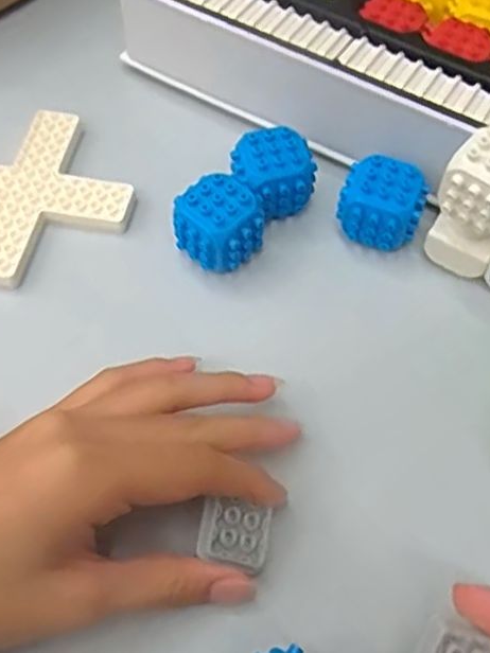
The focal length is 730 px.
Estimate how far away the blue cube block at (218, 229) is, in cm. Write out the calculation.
Edges: (218, 172), (218, 273)
Actual size ≈ 4.6 cm
Size in pixels = 273 − 172 = 101 px
Depth = focal length × actual size ÷ size in pixels = 730 × 4.6 ÷ 101 = 33.2 cm
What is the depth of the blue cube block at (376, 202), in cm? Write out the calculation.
Edges: (396, 158), (366, 247)
Actual size ≈ 4.3 cm
Size in pixels = √((396 − 366)² + (247 − 158)²) = 94 px
Depth = focal length × actual size ÷ size in pixels = 730 × 4.3 ÷ 94 = 33.4 cm
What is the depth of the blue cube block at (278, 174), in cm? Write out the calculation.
Edges: (273, 126), (273, 220)
Actual size ≈ 4.5 cm
Size in pixels = 220 − 126 = 94 px
Depth = focal length × actual size ÷ size in pixels = 730 × 4.5 ÷ 94 = 34.9 cm
